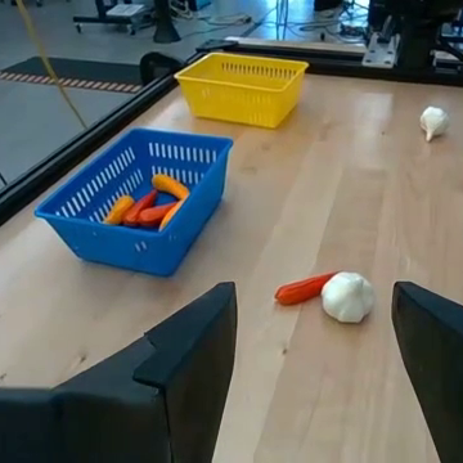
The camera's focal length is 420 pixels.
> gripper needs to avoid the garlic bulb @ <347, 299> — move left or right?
Left.
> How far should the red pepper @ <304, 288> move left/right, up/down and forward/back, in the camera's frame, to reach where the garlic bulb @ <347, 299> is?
2.9 cm right, 0.4 cm down and 2.5 cm back.
